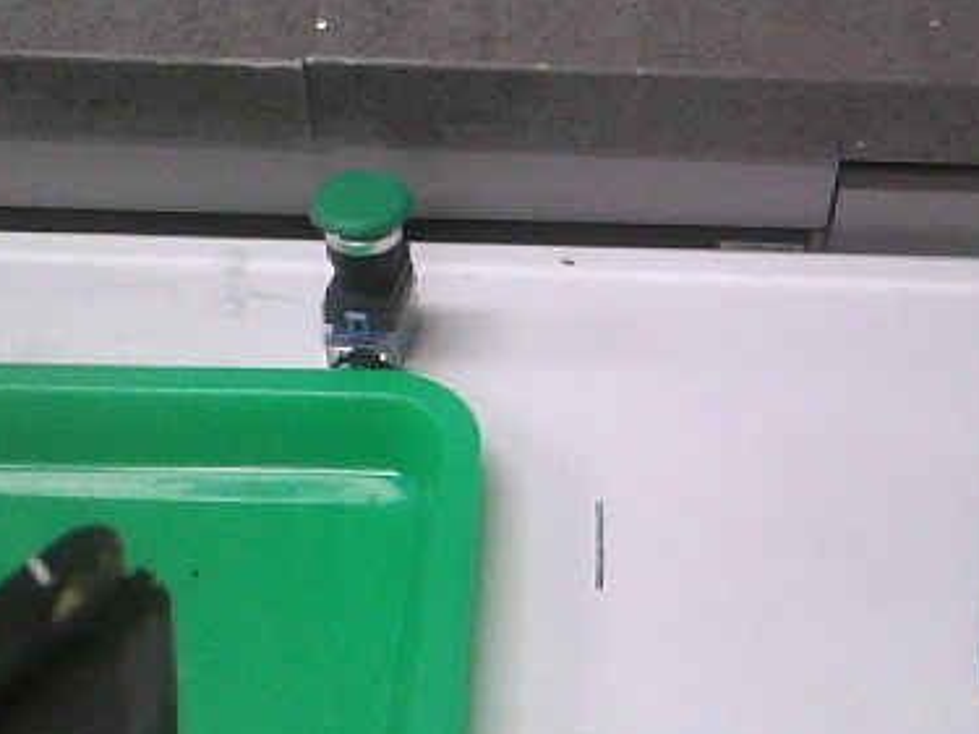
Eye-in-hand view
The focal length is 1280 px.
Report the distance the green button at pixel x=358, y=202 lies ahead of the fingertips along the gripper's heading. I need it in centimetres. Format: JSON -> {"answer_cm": 35.8}
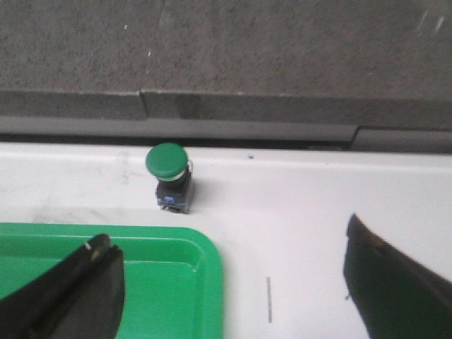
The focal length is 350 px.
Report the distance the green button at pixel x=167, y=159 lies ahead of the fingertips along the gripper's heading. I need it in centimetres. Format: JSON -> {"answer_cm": 19.2}
